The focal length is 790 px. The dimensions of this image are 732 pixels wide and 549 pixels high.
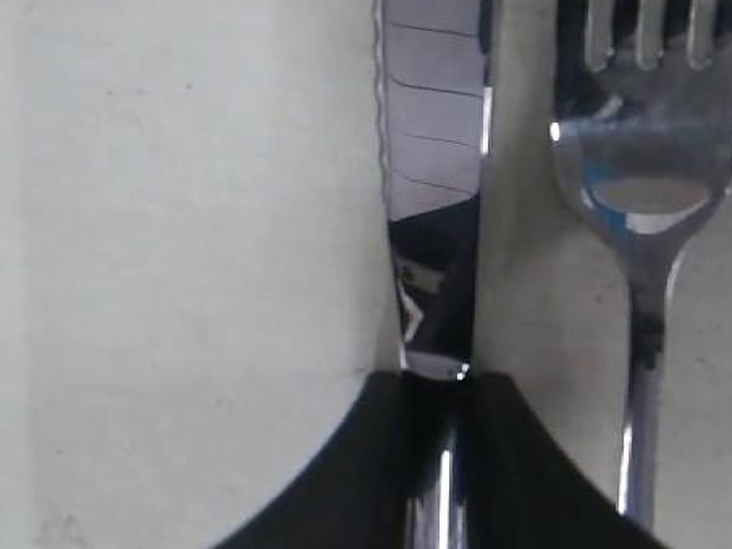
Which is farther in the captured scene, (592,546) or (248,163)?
(248,163)

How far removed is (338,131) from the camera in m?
0.114

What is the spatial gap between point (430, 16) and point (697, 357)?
6.2 cm

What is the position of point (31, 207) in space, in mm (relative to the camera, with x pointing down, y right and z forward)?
(-10, -51, 126)

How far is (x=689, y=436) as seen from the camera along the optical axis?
12.0 cm

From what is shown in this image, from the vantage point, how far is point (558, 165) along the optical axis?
10.8 cm

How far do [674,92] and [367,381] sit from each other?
5.7 cm

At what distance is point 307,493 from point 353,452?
10 mm

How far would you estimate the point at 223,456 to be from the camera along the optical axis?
13.4 cm

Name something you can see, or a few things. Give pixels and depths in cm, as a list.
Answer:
- steel knife (435, 152): 10.9 cm

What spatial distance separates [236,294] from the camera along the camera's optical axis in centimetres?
12.5

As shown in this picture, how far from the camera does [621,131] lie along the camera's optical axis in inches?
4.13

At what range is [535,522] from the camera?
77 mm

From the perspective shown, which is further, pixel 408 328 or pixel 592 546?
pixel 408 328

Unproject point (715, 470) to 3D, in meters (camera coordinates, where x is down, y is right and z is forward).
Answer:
(0.030, 0.053, 0.121)

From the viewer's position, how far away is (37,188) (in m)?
0.125

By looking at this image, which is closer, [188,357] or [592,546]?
[592,546]
